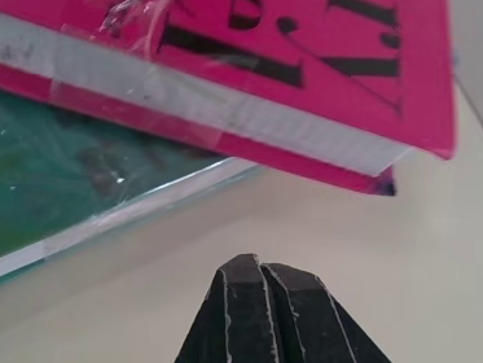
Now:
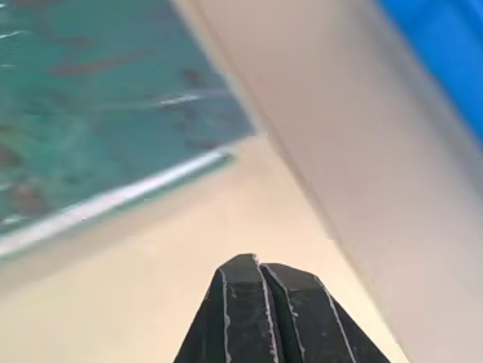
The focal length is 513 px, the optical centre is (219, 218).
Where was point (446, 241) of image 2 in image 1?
out of view
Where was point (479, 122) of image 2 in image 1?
out of view
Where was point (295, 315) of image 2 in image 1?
on the gripper
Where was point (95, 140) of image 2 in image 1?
hidden
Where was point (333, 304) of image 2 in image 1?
on the gripper
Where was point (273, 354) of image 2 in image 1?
on the gripper
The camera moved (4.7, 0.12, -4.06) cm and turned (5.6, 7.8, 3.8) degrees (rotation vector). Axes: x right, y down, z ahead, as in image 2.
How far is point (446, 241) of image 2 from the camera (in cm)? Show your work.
Match in image 1: out of view, so can't triangulate
Depth by eye ≈ 32.2 cm
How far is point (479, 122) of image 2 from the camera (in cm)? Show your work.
Match in image 1: out of view, so can't triangulate
Depth by eye ≈ 35.5 cm
